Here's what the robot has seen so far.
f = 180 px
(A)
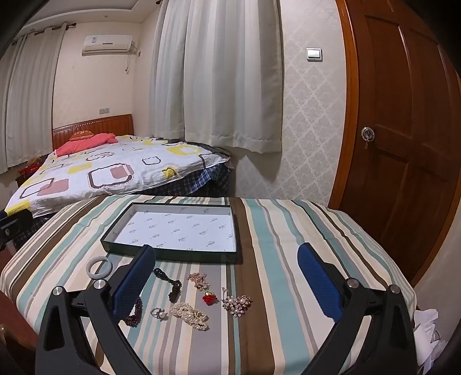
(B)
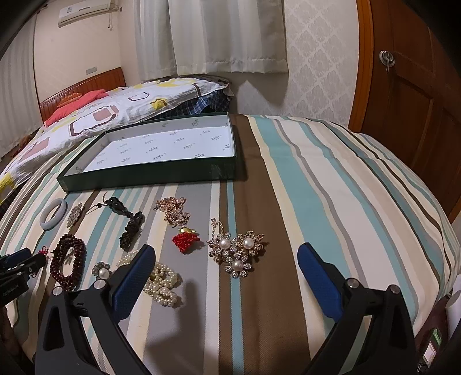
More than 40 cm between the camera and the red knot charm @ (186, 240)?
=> No.
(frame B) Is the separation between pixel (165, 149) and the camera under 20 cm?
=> No.
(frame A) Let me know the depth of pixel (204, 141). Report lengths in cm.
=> Approximately 122.6 cm.
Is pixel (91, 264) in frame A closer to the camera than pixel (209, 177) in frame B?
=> No.
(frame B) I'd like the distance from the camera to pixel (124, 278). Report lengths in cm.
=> Approximately 7.0 cm.
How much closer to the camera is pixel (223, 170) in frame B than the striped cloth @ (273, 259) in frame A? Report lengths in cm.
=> 15.4 cm.
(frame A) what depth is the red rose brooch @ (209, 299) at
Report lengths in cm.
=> Approximately 27.0 cm.
